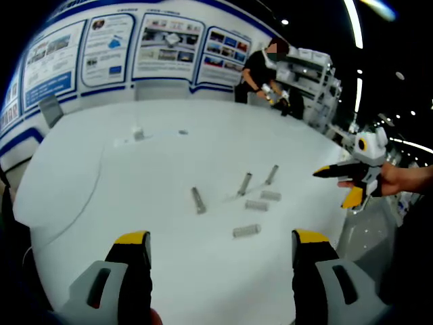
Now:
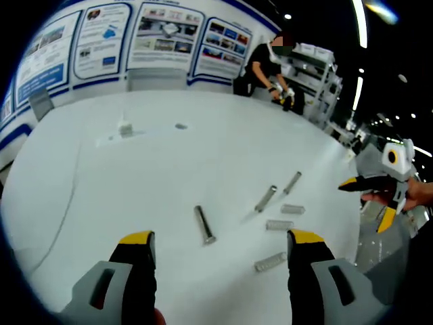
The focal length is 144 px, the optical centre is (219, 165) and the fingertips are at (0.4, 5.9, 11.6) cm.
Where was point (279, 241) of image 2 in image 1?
[255, 216]
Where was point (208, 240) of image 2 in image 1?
[199, 210]
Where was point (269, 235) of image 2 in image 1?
[248, 212]
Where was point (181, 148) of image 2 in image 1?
[184, 148]
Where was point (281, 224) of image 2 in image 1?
[258, 204]
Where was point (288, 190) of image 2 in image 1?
[270, 181]
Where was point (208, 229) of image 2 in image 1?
[200, 202]
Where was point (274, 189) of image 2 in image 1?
[249, 175]
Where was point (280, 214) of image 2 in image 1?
[259, 197]
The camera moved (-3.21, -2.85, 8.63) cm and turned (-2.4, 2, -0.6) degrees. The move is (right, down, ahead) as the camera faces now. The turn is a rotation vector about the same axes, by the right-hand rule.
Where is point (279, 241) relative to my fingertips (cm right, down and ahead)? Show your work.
In image 1: (255, 216)
Lens distortion: too large to triangulate
Estimated depth ≈ 19.6 cm
Right of the camera ≈ 9.7 cm
Down from the camera ≈ 12.3 cm
From the fingertips = (right, down, depth) - fingertips = (9.7, 12.3, 19.6) - (0.4, 5.9, 11.6) = (9.3, 6.4, 8.0) cm
Between the fingers? no
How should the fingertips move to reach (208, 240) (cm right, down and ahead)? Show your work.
In image 1: (199, 210)
Lens distortion: too large to triangulate
Estimated depth ≈ 17.1 cm
Right of the camera ≈ -1.5 cm
Down from the camera ≈ 9.9 cm
From the fingertips = (right, down, depth) - fingertips = (-1.5, 9.9, 17.1) - (0.4, 5.9, 11.6) = (-1.9, 4.0, 5.5) cm
Between the fingers? no
